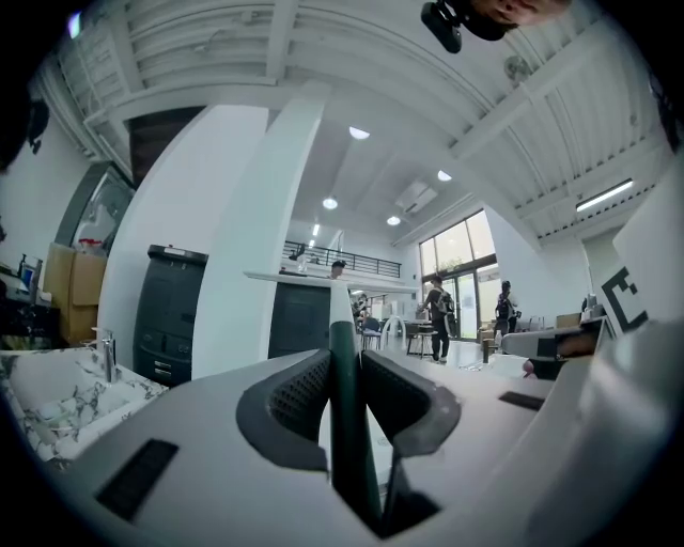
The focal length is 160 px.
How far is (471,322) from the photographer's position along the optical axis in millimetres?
4253

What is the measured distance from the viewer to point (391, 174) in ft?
14.782

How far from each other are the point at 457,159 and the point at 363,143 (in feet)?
11.244

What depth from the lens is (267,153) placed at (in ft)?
1.790

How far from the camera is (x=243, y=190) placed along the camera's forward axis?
484 millimetres

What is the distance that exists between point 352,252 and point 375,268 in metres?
1.207

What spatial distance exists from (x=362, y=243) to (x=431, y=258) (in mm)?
2920

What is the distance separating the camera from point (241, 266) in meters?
0.438

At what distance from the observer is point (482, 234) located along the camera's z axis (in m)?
4.176

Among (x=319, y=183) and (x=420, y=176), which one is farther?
(x=319, y=183)

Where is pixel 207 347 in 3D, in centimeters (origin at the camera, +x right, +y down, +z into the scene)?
(-38.7, 21.6, 35.6)

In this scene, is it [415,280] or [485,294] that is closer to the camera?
[485,294]

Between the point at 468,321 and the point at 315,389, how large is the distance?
6.092m

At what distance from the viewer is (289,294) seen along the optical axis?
84.9 cm

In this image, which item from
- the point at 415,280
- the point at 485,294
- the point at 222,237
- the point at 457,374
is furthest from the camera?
the point at 415,280

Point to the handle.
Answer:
(345, 427)

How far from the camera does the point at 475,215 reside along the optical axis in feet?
14.554

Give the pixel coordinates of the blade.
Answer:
(320, 281)

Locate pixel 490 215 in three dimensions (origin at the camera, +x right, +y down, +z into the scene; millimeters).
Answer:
(4384, -1715, 3713)
